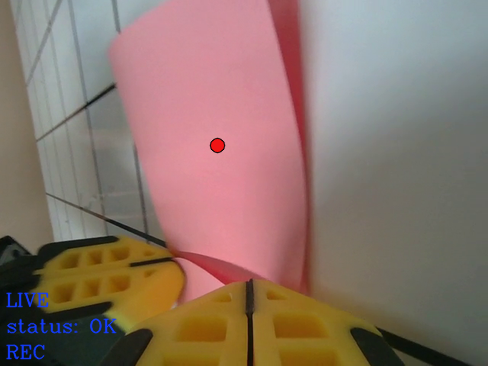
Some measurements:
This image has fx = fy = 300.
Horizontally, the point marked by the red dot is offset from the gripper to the left.
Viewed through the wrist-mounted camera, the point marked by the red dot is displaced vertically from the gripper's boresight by 0.036 m up.
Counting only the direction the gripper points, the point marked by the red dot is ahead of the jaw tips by 0.038 m.
